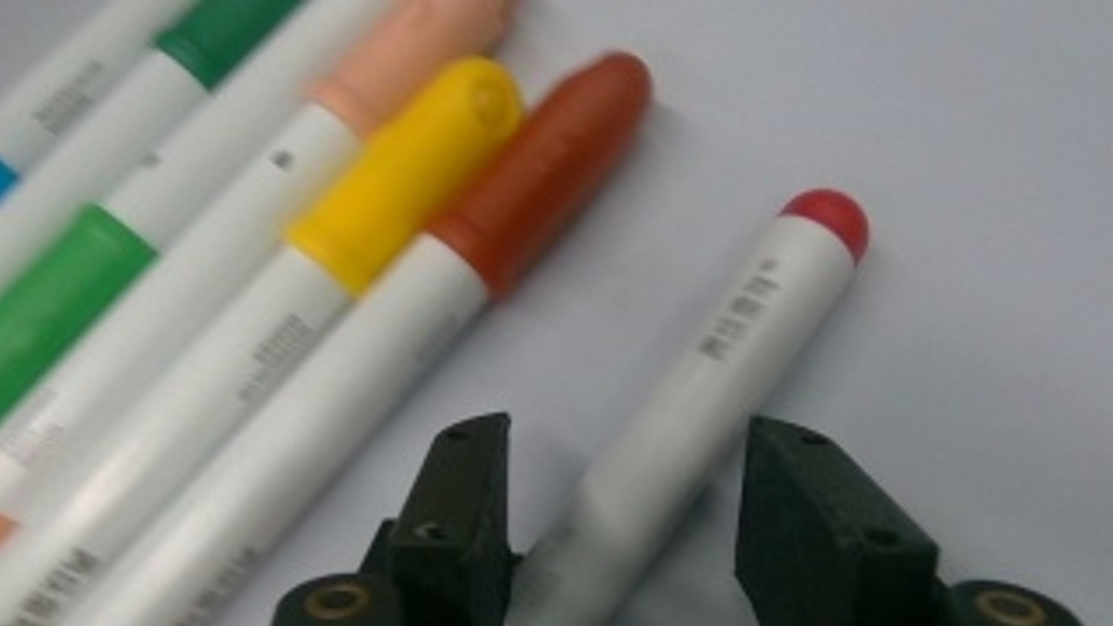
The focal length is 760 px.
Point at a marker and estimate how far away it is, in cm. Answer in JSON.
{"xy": [582, 568], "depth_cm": 10.6}
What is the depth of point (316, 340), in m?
0.120
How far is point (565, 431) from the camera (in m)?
0.122
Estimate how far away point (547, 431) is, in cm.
12.2
